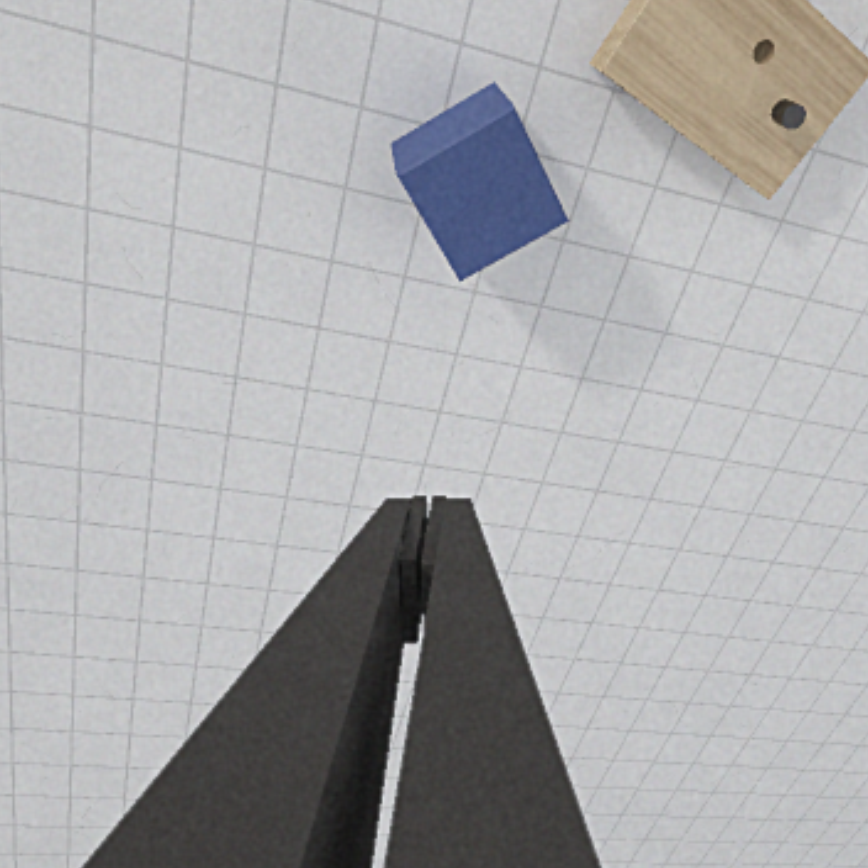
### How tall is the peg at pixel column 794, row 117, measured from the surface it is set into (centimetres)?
1.2 centimeters.

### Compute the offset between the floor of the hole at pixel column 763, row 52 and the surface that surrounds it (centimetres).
1.3 centimeters.

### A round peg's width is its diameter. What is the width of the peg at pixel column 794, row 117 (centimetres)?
1.1 centimeters.

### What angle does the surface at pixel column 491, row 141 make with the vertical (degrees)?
89 degrees.

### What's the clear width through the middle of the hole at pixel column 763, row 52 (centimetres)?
1.0 centimeters.

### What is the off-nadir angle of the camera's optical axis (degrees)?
33 degrees.

